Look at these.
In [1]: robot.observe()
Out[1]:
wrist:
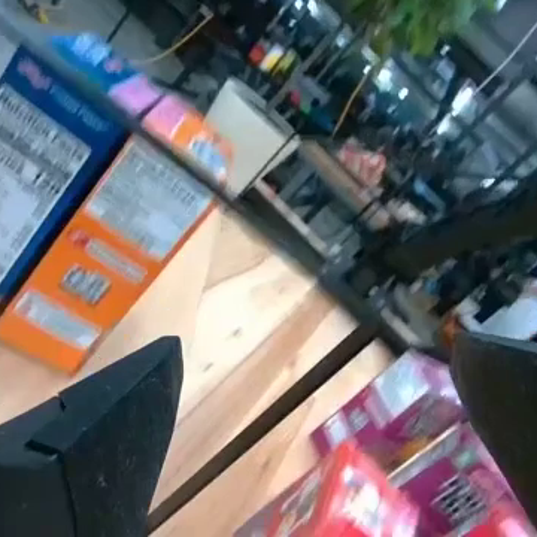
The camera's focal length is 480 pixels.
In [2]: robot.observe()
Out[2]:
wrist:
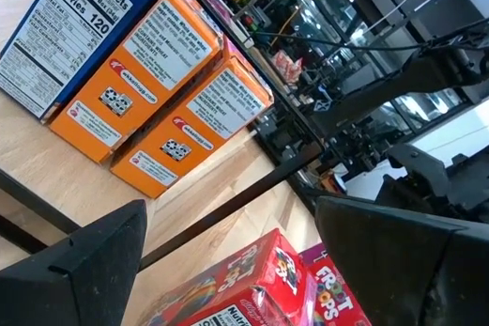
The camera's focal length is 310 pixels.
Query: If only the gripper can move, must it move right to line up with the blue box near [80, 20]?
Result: nope
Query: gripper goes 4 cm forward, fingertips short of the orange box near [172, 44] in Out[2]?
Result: yep
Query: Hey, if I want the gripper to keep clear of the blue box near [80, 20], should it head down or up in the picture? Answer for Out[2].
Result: down
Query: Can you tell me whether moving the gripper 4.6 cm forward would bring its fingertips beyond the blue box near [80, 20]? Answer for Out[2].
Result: nope
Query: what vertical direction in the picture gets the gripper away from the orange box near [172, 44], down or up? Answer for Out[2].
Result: down
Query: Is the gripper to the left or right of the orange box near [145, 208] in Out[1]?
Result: right
